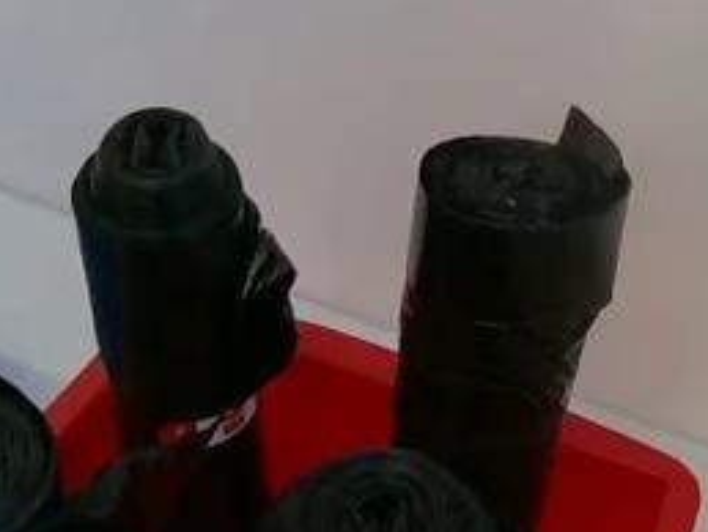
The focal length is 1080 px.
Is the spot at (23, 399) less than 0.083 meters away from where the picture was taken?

No

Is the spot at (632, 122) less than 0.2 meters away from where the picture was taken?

No

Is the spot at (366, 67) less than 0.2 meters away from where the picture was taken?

No

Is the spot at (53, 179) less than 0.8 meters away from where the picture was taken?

Yes

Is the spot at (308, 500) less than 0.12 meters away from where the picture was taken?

No

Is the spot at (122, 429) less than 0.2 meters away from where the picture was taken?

No

